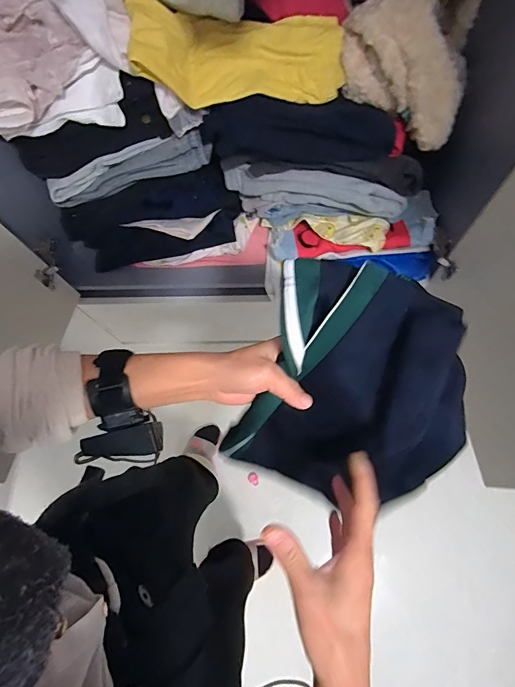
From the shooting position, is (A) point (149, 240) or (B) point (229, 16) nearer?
(B) point (229, 16)

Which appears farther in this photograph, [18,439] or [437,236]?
[437,236]

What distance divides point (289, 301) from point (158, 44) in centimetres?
47.1

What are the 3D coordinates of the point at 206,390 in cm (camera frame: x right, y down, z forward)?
(-4.8, 4.3, 35.4)

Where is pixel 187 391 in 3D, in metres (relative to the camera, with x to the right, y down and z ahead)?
(-0.065, 0.043, 0.352)

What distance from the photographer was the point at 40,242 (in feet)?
2.356

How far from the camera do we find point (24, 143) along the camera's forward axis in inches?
24.36

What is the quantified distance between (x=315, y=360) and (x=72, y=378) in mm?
209

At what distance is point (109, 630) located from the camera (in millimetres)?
332

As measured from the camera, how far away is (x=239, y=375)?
34.0 centimetres

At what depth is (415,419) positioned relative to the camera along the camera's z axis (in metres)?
0.334

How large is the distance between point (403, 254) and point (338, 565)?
0.618 meters

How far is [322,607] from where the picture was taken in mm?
269

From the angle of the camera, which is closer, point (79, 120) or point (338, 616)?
point (338, 616)

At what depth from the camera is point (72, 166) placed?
669 millimetres

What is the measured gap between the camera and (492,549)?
140.2 centimetres

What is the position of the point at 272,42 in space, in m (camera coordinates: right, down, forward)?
(0.025, -0.476, 0.566)

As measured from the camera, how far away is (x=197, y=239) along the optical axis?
30.40 inches

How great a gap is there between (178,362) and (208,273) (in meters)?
0.494

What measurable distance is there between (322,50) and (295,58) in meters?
0.044

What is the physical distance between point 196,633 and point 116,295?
2.140ft

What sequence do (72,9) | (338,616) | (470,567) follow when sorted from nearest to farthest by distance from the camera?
1. (338,616)
2. (72,9)
3. (470,567)

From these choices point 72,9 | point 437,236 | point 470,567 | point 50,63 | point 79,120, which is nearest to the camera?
point 72,9
